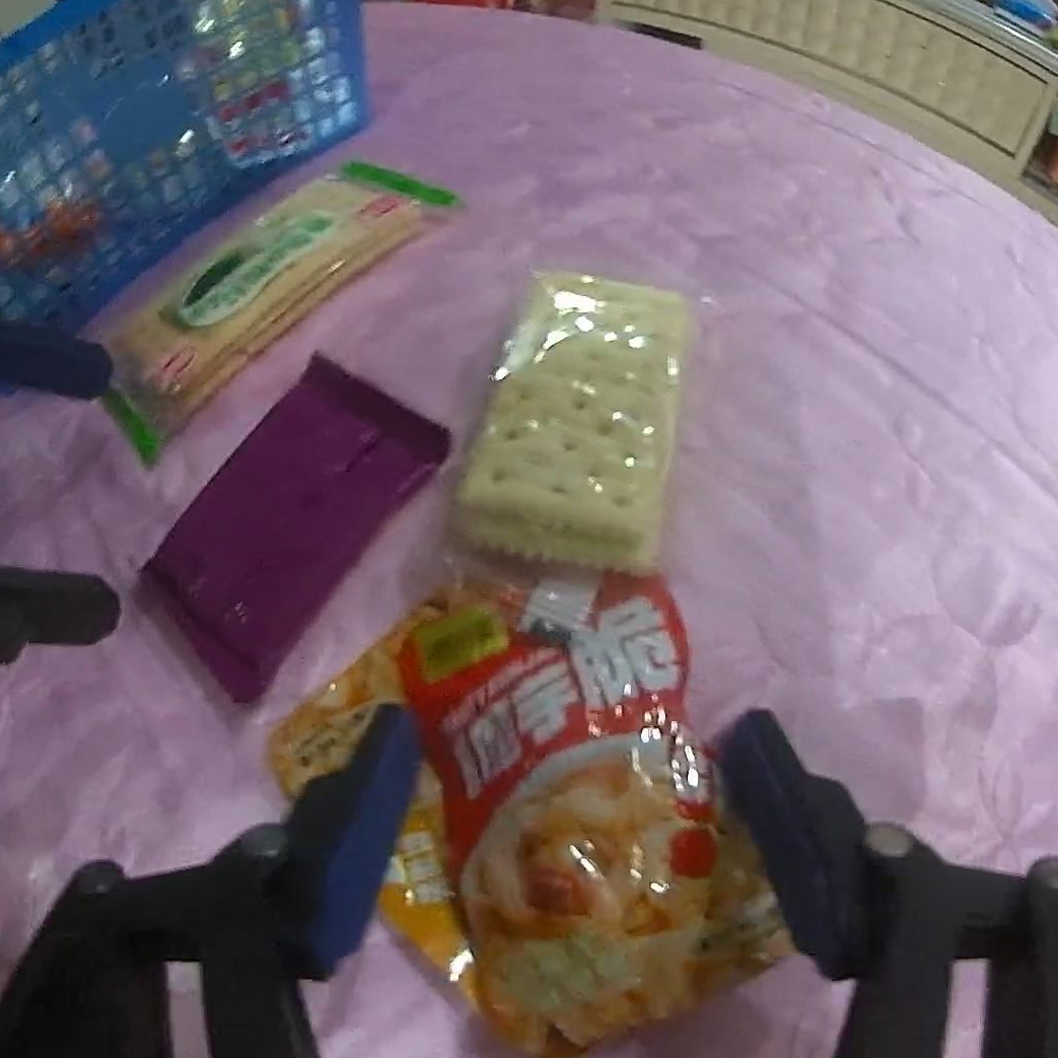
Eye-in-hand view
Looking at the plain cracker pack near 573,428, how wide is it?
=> 1.6 inches
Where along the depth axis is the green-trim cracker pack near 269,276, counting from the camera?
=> 6.2 inches
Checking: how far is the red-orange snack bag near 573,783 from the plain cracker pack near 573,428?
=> 2.7 inches
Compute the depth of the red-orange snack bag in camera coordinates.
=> 3.7 inches
